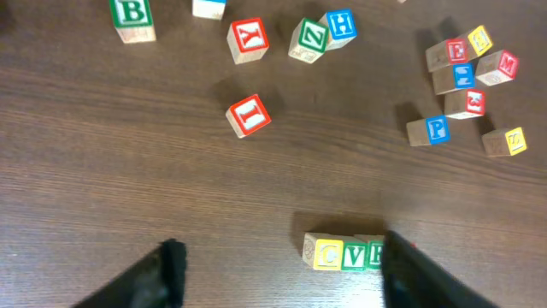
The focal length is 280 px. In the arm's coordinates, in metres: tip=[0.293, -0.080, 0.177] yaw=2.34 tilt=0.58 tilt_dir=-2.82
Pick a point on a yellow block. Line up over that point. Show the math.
Yellow block: pixel (479, 38)
Going straight down, the gripper lands at: (219, 199)
Gap right in the picture ~ 0.317 m
Gap up in the picture ~ 0.200 m
Picture right, in the arm's axes = (cos(yaw), sin(yaw)) = (cos(2.34), sin(2.34)) = (-0.696, 0.718)
Picture up, in the arm's axes = (-sin(yaw), cos(yaw)) = (-0.718, -0.696)
Move = gap right * picture right + gap up * picture up = 0.317 * (-0.696, 0.718) + 0.200 * (-0.718, -0.696) = (-0.364, 0.088) m
New position = tip + move = (0.293, -0.080) + (-0.364, 0.088) = (-0.071, 0.008) m
Distance to move = sqrt((-0.364)**2 + 0.088**2) = 0.374 m
Lined up to begin with (within 0.02 m)? 0.374 >= 0.02, so no
